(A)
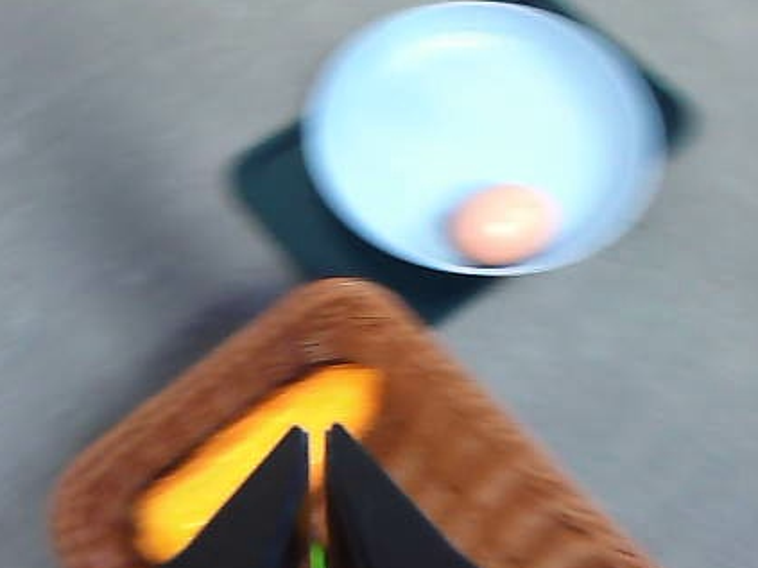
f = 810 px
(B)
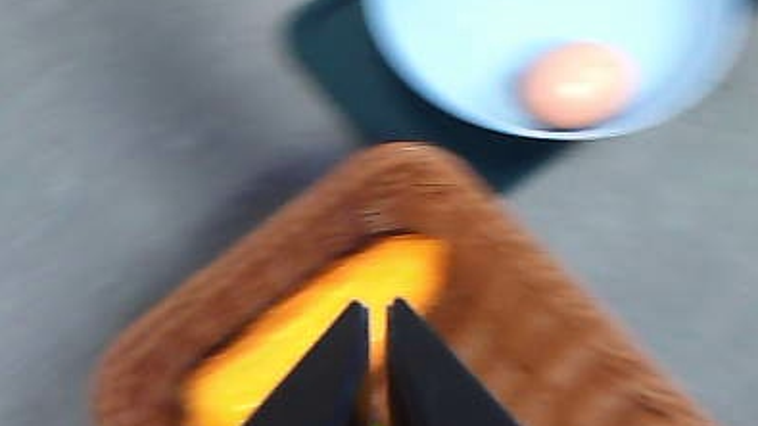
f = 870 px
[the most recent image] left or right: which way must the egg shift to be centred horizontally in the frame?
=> left
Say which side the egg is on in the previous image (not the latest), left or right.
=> right
